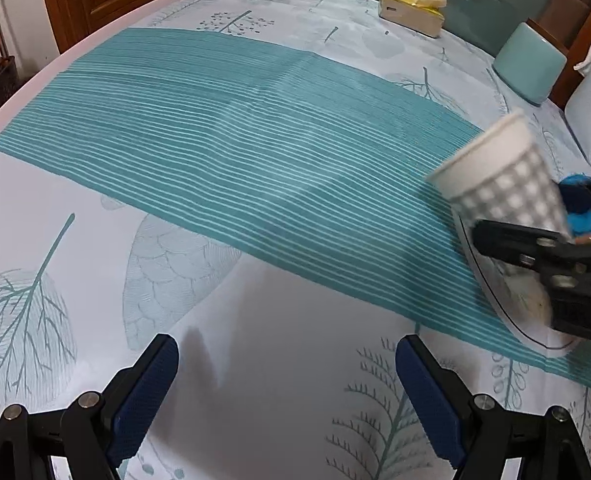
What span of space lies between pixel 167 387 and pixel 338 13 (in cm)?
47.6

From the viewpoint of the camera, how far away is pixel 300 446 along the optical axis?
11.1 cm

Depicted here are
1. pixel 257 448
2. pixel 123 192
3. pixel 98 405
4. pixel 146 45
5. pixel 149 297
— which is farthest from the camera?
pixel 146 45

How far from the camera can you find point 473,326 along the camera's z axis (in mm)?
152

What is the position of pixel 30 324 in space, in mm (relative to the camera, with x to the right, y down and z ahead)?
(-141, 43, 109)

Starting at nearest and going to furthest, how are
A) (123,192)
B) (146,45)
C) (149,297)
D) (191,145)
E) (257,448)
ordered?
(257,448) < (149,297) < (123,192) < (191,145) < (146,45)

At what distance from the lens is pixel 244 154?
183mm

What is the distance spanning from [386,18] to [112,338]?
0.532 m

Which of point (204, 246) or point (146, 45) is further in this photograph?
point (146, 45)

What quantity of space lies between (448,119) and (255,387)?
27.6 cm

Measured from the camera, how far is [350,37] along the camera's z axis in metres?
0.301

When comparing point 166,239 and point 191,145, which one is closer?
point 166,239

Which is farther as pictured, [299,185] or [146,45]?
[146,45]

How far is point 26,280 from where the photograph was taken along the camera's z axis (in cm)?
11.9

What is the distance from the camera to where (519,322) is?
0.520 ft

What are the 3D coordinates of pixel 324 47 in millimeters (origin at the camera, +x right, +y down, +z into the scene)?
(32, -206, 274)

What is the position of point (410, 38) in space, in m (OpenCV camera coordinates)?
(0.170, -0.296, 0.346)

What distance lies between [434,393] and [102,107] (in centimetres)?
27.4

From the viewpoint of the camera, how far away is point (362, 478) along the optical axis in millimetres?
106

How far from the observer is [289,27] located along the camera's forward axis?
0.290m

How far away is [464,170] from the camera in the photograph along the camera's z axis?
0.419 feet

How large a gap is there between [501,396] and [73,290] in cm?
25.1

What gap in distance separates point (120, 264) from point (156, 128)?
0.102 m
